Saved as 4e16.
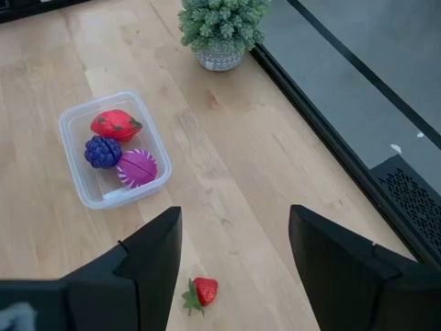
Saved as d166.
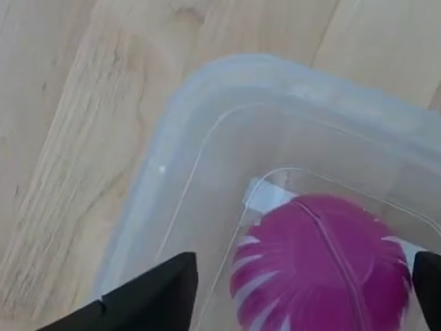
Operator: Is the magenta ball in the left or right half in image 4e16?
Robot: Left
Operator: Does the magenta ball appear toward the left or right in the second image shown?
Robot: Right
